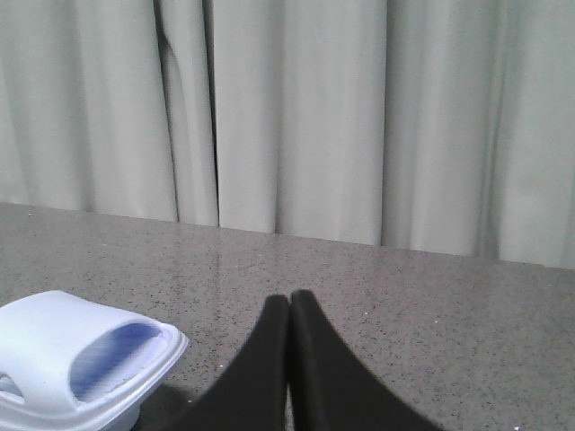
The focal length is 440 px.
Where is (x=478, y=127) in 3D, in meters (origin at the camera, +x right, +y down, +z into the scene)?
(0.259, -0.108, 0.611)

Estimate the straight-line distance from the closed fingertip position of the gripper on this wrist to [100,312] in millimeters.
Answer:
225

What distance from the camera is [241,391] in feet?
0.23

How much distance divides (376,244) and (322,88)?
249mm

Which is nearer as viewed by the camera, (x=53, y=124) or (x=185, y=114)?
(x=185, y=114)

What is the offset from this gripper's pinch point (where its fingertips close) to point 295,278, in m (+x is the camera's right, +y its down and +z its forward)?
(0.005, 0.060, 0.440)

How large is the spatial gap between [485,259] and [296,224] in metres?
0.28

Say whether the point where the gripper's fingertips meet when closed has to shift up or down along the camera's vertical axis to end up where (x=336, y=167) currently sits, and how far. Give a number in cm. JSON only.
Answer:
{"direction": "up", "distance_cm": 9.0}

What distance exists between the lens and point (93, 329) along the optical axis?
27.4cm

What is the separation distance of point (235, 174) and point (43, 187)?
14.48 inches

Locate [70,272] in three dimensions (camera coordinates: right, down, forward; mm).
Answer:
(-276, 83, 555)

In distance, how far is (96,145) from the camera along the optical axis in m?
0.78

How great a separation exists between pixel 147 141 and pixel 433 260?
480mm

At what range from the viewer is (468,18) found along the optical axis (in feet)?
1.86

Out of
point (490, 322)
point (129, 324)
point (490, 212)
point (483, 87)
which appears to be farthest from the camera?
point (490, 212)

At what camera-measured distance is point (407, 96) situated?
0.63m

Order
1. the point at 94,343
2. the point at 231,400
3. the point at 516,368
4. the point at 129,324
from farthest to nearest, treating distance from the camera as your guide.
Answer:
the point at 516,368, the point at 129,324, the point at 94,343, the point at 231,400

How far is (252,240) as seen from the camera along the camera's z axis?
2.214 ft

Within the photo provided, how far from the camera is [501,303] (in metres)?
0.51

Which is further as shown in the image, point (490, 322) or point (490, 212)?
point (490, 212)

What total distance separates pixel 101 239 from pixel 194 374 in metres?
0.36

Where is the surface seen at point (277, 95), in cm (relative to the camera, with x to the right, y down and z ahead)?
(-2.1, -16.8, 66.8)

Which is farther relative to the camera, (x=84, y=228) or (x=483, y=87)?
(x=84, y=228)

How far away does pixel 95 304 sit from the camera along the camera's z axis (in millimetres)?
312

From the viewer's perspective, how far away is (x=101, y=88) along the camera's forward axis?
74.4 cm

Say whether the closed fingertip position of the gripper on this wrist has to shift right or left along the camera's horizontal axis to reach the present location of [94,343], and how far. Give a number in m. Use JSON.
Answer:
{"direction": "left", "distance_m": 0.118}

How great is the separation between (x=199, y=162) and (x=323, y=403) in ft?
2.17
